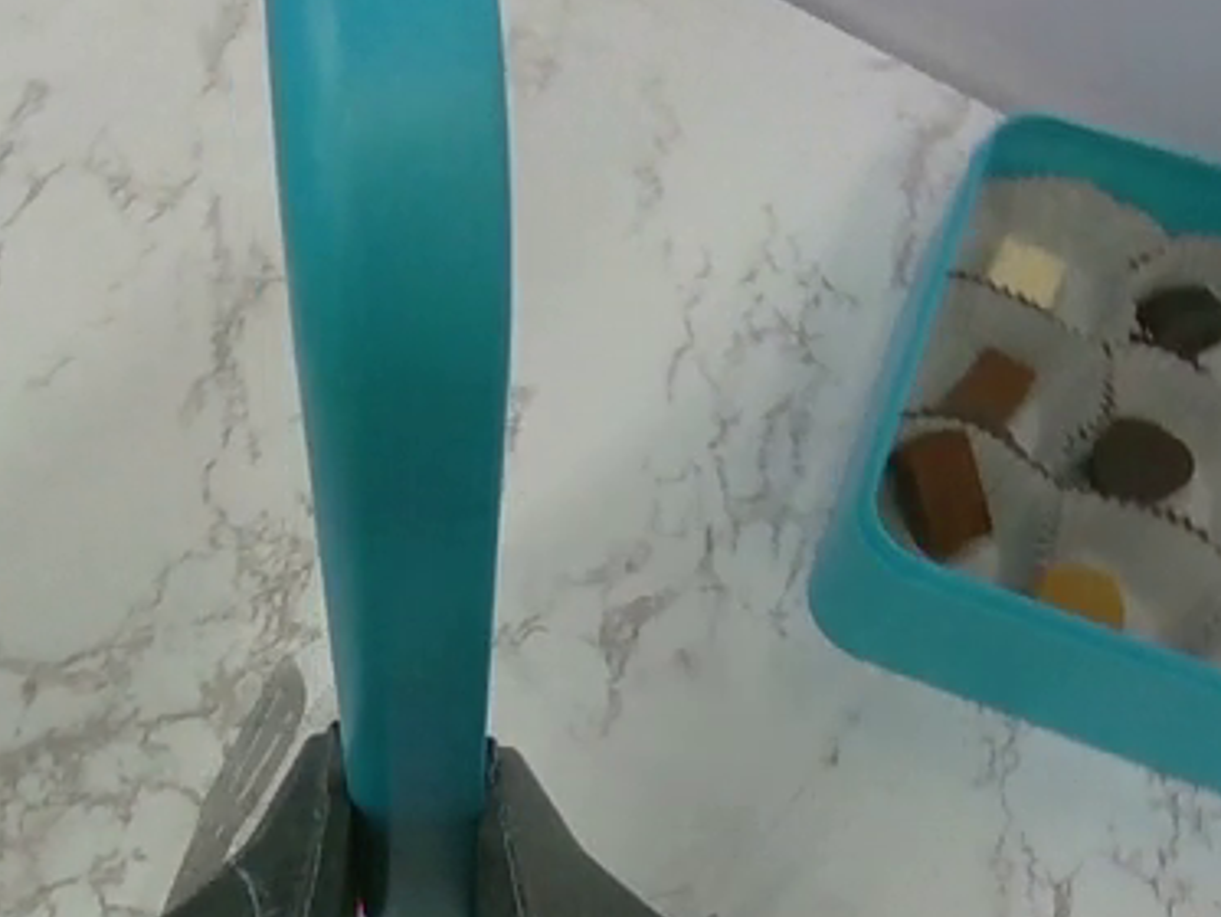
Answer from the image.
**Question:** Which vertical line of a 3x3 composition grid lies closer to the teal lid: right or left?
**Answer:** left

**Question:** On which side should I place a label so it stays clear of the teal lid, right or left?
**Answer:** right

